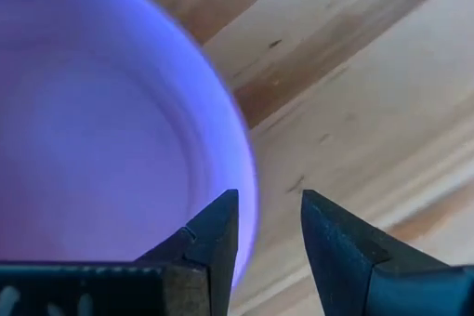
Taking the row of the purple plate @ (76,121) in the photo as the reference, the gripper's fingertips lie below it.
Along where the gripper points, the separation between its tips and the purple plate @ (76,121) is 3.9 cm.
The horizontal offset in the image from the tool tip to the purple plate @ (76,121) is 8.9 cm left.
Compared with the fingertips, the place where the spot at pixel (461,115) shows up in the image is higher.
